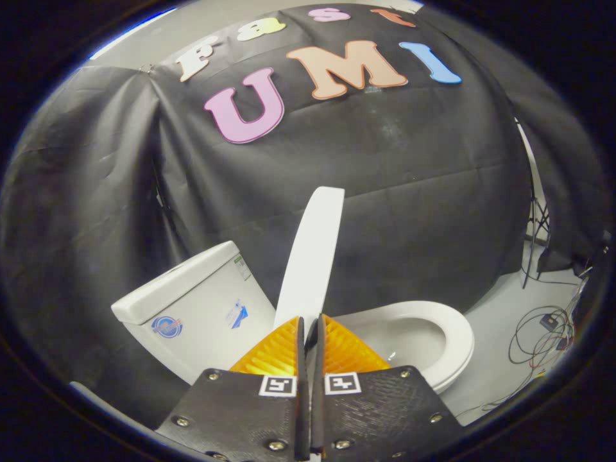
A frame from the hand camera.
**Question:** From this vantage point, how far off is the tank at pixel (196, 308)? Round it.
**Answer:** I'd say 30 cm.

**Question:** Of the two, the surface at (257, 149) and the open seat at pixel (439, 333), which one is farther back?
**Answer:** Farther: the surface at (257, 149)

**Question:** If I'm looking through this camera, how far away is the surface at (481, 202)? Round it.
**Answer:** I'd say 56 cm.

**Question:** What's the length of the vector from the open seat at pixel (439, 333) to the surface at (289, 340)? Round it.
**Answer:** Close to 41 cm.

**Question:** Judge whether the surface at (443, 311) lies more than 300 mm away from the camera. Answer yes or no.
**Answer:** Yes

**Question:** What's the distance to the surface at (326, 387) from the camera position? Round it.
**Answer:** The depth is 6 cm.

